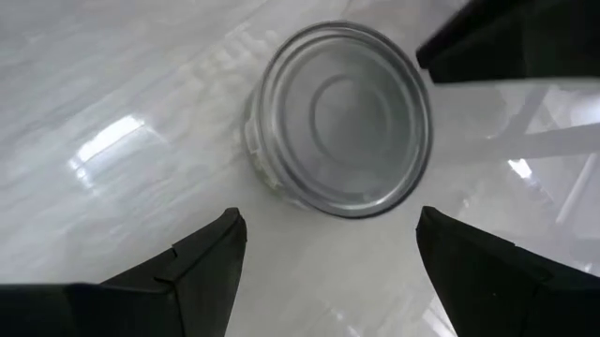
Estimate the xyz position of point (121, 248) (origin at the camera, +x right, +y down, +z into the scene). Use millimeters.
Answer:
(-72, 31, 120)

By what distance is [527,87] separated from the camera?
0.733 ft

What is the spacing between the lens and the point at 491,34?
11.5 cm

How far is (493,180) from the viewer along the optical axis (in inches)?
8.00

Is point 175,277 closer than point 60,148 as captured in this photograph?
Yes

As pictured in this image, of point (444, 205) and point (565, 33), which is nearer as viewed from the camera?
point (565, 33)

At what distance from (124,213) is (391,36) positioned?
0.549 feet

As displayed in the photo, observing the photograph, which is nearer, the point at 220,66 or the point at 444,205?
the point at 220,66

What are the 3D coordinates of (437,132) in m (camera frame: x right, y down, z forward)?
(0.083, -0.024, 0.187)

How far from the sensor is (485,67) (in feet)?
0.398

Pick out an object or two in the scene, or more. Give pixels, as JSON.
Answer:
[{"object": "can", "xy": [342, 118]}]

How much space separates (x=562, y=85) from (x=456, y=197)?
149 millimetres

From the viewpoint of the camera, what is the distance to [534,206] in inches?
8.58

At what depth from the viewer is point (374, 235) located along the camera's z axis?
165 mm

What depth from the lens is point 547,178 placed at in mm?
226

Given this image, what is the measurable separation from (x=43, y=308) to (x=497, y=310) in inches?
3.25

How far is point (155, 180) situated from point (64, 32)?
6.7 cm

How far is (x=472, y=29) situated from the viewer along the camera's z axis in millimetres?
131
